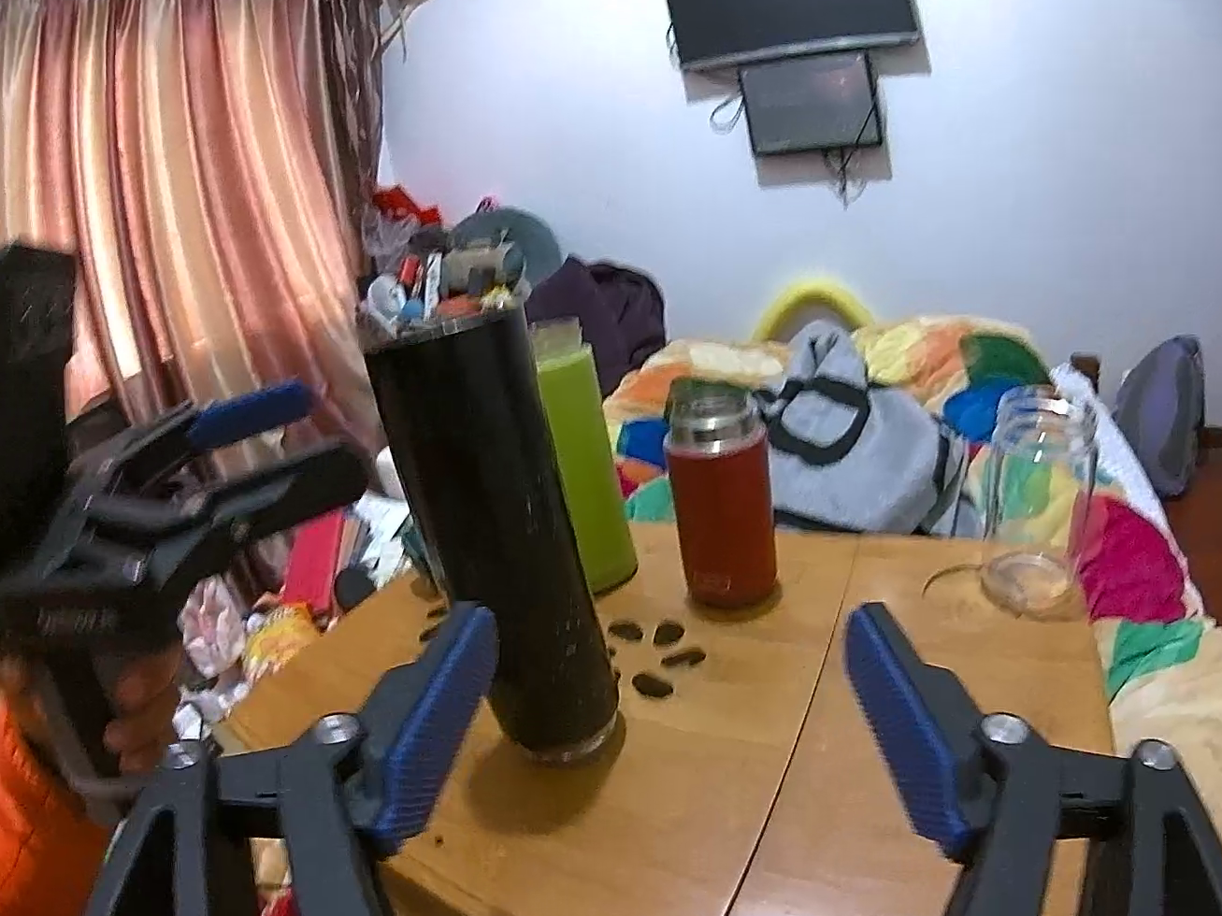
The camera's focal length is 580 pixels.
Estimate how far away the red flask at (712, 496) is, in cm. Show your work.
Actual size ≈ 5.8 cm
Opposite edges: (672, 500), (771, 491)
Size in pixels = √((771 - 672)² + (500 - 491)²) = 99 px
Depth = focal length × actual size / size in pixels = 580 × 5.8 / 99 = 34.0 cm
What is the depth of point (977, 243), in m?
1.46
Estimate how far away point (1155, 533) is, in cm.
41.2
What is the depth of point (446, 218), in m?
2.10
